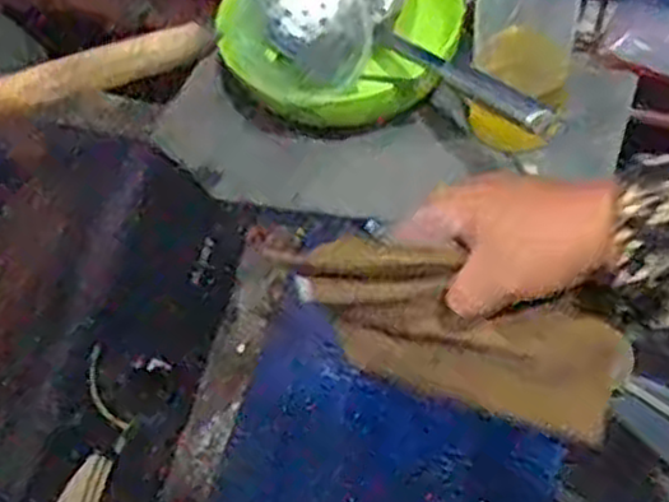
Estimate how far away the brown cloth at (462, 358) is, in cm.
50.1
